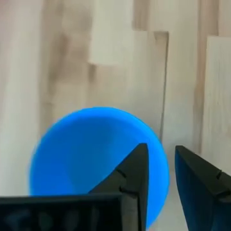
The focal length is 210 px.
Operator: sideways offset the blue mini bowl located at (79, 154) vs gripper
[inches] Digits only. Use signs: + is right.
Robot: -3.1
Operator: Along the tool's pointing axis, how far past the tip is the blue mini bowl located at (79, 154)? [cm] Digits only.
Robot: 9.6
